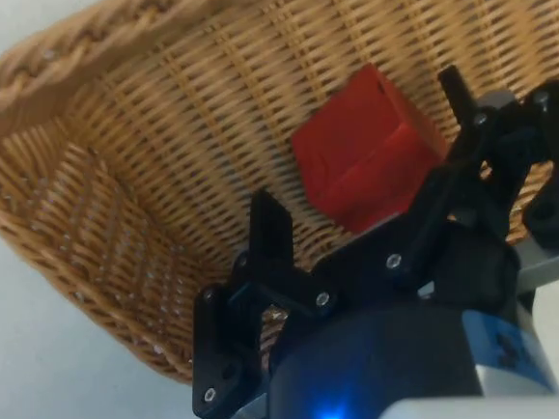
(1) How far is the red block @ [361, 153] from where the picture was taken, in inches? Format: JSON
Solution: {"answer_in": 9.3}
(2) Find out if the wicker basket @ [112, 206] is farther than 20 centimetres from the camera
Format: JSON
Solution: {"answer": true}
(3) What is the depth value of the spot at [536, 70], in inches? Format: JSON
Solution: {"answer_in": 11.0}
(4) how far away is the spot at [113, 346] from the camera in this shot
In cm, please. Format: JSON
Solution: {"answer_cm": 37.7}
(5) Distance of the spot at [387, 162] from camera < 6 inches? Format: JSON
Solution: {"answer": false}
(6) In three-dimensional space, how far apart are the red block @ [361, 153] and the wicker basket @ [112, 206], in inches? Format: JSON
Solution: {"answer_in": 4.8}
